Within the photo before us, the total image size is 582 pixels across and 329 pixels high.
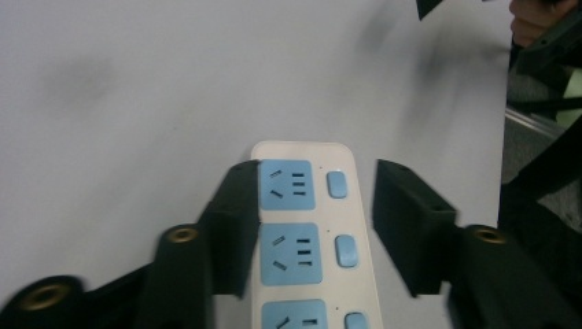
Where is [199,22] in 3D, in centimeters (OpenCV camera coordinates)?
(-8.4, -13.2, 27.6)

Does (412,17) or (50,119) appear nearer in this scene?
(50,119)

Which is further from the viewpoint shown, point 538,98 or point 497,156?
point 538,98

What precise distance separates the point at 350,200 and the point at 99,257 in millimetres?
155

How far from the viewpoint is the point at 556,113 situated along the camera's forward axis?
3.576 feet

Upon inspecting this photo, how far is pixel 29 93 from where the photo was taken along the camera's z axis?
0.217 metres

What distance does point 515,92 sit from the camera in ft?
3.878

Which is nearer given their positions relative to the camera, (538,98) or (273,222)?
(273,222)

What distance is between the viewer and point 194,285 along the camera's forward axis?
0.055 metres

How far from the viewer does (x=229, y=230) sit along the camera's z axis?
0.071 meters

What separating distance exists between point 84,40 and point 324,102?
208 mm

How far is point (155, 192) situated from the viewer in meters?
0.197

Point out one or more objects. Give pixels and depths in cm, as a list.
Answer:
- strip [313, 240]: 16.9 cm

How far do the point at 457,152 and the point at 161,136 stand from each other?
23.9 cm

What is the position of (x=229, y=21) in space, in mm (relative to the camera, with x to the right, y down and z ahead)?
(-57, -137, 283)

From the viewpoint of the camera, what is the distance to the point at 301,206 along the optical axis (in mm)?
178

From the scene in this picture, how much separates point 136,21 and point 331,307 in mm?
282

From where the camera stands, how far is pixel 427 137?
0.831ft
